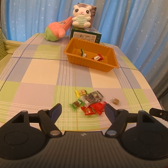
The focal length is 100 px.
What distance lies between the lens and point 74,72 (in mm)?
436

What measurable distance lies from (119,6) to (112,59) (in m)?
0.628

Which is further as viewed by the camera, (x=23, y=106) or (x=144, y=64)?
(x=144, y=64)

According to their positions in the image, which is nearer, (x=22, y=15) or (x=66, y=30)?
(x=66, y=30)

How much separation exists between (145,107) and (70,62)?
16.85 inches

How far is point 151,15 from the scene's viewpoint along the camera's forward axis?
0.579 metres

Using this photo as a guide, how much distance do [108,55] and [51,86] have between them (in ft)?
1.348

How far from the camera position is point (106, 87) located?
0.415 metres

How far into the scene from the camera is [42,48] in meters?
0.520

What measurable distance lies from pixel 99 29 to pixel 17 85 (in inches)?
33.97

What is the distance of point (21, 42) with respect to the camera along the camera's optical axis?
88.7 centimetres

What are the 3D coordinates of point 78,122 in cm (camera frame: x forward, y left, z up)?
(27.5, 1.5, -11.7)

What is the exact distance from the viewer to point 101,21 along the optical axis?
0.758m

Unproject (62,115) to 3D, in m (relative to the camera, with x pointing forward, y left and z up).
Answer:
(0.278, 0.066, -0.097)

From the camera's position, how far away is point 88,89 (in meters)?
0.383

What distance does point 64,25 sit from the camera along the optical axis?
23.62 inches

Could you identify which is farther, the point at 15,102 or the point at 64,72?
the point at 64,72

